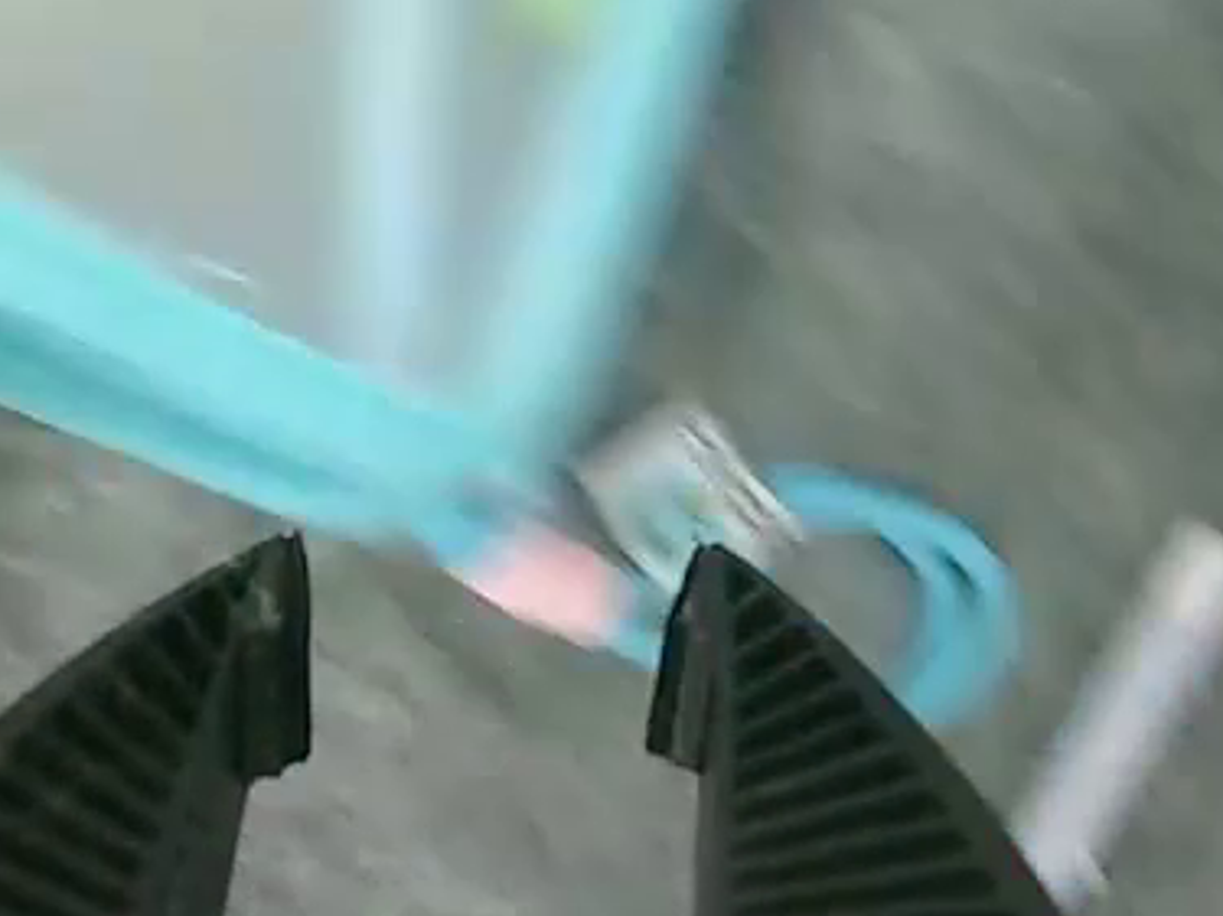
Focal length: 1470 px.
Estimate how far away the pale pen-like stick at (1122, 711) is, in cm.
29.7
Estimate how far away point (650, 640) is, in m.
0.274
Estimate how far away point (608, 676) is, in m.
0.275
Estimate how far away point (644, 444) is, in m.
0.271
